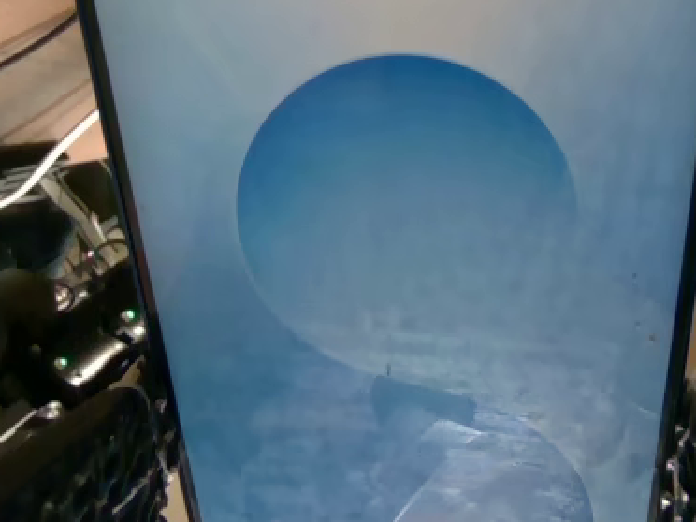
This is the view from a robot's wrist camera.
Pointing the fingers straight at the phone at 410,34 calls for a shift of 0.1 cm left and 5.7 cm up.
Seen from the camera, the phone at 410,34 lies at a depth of 7.4 cm.
